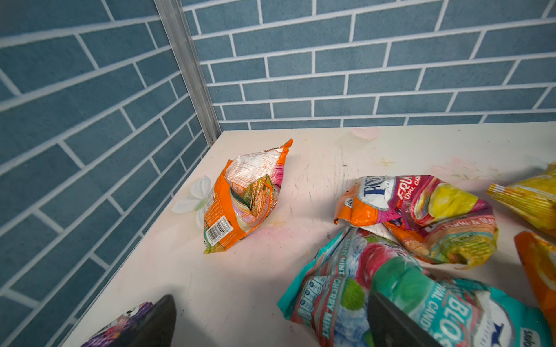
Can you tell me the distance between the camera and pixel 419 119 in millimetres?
375

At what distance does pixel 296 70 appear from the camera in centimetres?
37.5

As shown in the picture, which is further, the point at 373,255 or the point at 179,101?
the point at 179,101

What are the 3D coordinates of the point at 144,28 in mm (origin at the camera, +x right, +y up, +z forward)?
(-205, 245, 316)

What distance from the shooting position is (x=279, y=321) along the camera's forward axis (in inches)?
6.87

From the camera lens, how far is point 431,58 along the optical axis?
31.8cm

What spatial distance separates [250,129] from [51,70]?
325mm

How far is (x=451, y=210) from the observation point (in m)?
0.17

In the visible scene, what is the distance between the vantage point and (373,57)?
0.34m

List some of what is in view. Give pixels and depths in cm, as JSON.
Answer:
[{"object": "purple packet", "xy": [120, 327], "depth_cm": 14.7}]

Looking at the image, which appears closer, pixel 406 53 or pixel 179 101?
pixel 406 53

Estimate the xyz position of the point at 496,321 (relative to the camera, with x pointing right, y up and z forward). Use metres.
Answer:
(0.129, -0.070, 0.110)

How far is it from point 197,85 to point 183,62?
43mm

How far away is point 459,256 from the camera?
5.01 inches

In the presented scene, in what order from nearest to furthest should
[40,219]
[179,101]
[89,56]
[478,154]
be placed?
[40,219] → [89,56] → [478,154] → [179,101]

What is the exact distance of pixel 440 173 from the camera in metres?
0.27

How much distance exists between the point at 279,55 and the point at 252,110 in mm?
118

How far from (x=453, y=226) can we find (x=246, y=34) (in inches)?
15.99
